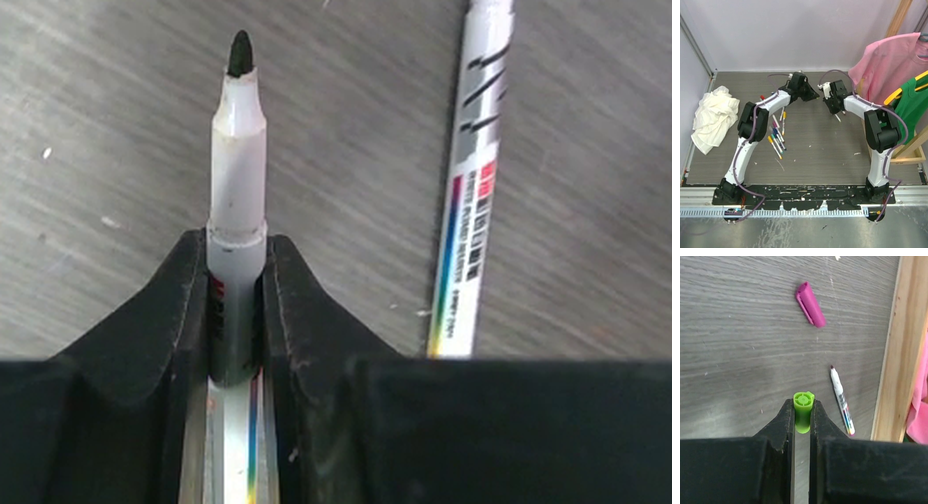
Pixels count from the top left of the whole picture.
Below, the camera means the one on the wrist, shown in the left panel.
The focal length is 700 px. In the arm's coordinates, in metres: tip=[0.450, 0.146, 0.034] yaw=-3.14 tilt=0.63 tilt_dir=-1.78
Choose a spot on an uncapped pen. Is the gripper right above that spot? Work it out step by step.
Uncapped pen: at (237, 147)
Where the gripper would land: (236, 248)
Gap right in the picture ≈ -0.004 m
Gap up in the picture ≈ 0.030 m
Picture right, in the arm's axes = (cos(yaw), sin(yaw)) = (cos(-3.14), sin(-3.14)) = (-1.000, -0.002)
Picture up, in the arm's axes = (-sin(yaw), cos(yaw)) = (0.002, -1.000)
Move = gap right × picture right + gap up × picture up = -0.004 × (-1.000, -0.002) + 0.030 × (0.002, -1.000) = (0.004, -0.030) m
Target = tip + move = (0.450, 0.146) + (0.004, -0.030) = (0.454, 0.116) m
Length of the move = √(0.004² + (-0.030)²) = 0.030 m
Lined up (within 0.02 m)? 0.030 ≥ 0.02, so no
